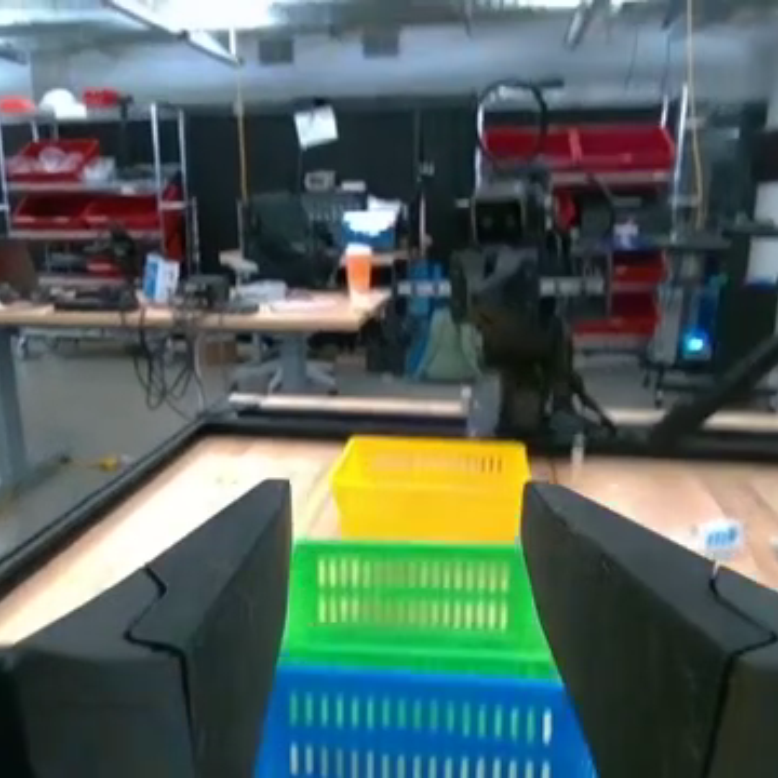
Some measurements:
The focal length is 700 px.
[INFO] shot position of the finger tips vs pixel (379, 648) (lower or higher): higher
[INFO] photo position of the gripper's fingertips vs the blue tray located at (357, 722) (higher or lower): higher
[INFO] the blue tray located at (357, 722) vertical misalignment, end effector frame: 19 cm down
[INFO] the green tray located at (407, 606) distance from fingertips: 35 cm
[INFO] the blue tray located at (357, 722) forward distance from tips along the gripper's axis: 15 cm
